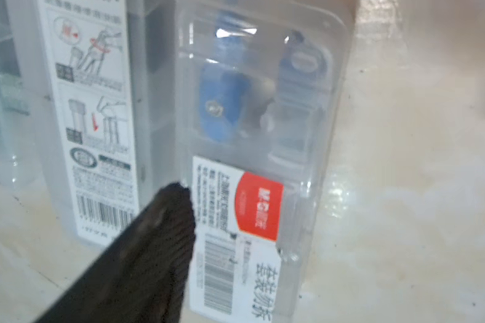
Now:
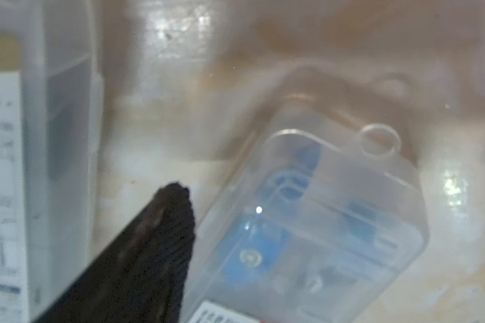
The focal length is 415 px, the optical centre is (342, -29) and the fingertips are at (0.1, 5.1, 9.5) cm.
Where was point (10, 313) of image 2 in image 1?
[124, 187]
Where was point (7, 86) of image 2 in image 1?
out of view
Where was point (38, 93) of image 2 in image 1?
out of view
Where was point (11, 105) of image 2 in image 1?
[118, 1]
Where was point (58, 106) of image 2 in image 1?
[151, 5]
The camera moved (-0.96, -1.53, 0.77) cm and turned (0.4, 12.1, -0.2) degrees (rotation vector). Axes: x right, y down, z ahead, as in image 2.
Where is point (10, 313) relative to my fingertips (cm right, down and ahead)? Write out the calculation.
In image 1: (124, 187)
Lens distortion: small
Corrected for the turn = (124, 187) rotated by (-0.4, -12.1, 0.2) degrees = (-6, 223)
Disparity in y = 223 - 313 = -90 px
Pixels from centre = 223 - (-29) = 252 px
Depth = (focal length * move down - pixels from centre * move ahead) / disparity = (415 * (-1.53) - 252 * 0.77) / (-90) = (-634.95 - 194.04) / (-90) = -828.99 / (-90) = 9.2 cm
Right of the camera ≈ -7.4 cm
Down from the camera ≈ 7.1 cm
From the fingertips = (right, down, depth) - fingertips = (-7.4, 7.1, 9.2) - (0.1, 5.1, 9.5) = (-7.5, 2.0, -0.3) cm
Is that point where the fingertips would close? no
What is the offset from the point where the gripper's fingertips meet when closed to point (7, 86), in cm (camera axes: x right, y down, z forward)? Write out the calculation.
In image 1: out of view, so can't triangulate
Depth ≈ 7.5 cm
Right of the camera = (x - centre x) * depth / focal length = (7 - 342) * 7.5 / 415 = -6.1 cm
Down from the camera = (y - centre y) * depth / focal length = (86 - (-29)) * 7.5 / 415 = 2.1 cm
From the fingertips = (right, down, depth) - fingertips = (-6.1, 2.1, 7.5) - (0.1, 5.1, 9.5) = (-6.2, -3.0, -2.0) cm
Is that point where the fingertips would close? no
